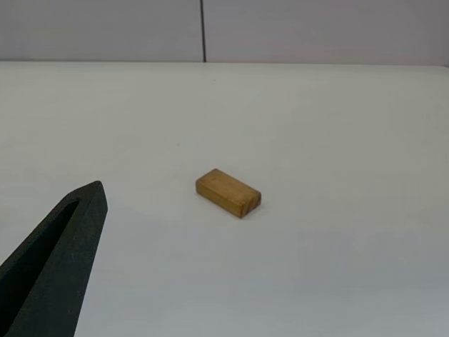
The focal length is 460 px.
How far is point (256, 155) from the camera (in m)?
0.495
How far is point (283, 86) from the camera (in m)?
0.627
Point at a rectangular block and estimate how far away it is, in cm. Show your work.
Pixel: (224, 190)
Endpoints: (200, 178), (255, 208)
Size in the image = sqrt((255 - 200)^2 + (208 - 178)^2) = 63 px
Real size: about 6.0 cm
Depth = focal length * real size / size in the image = 460 * 6.0 / 63 = 43.8 cm
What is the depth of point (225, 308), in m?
0.337
